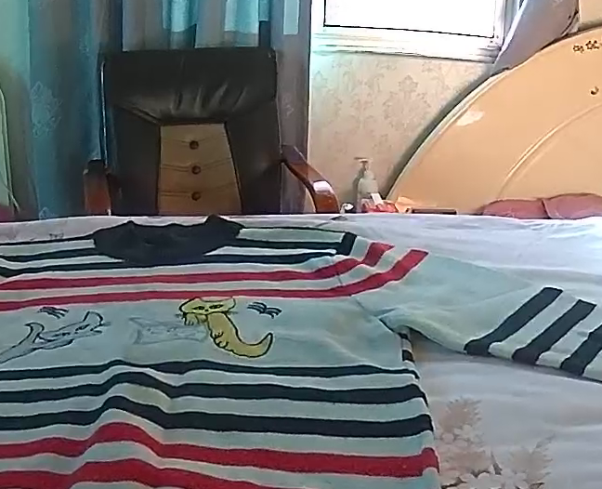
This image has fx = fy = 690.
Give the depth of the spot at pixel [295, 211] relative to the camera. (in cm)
~188.3 centimeters.
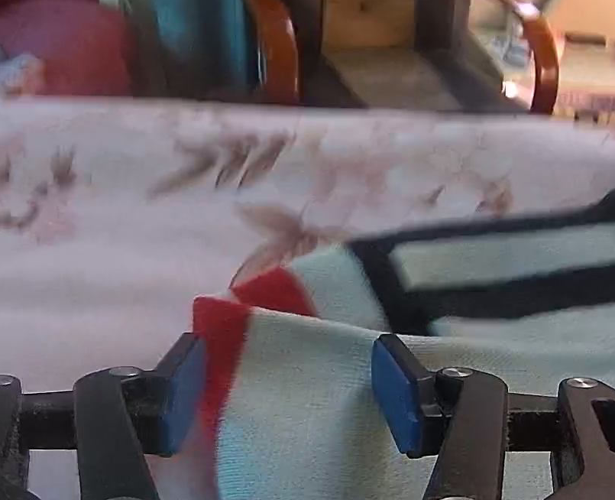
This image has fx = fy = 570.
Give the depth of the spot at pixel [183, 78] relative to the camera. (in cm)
~135.9 centimeters.
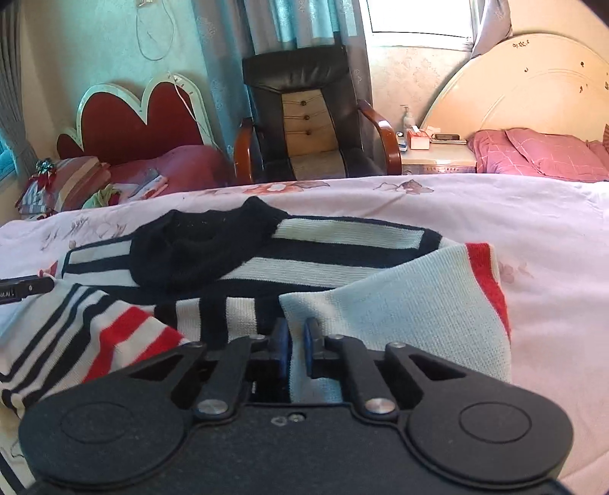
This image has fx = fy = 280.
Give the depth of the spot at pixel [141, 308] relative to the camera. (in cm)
~19.9 centimeters.
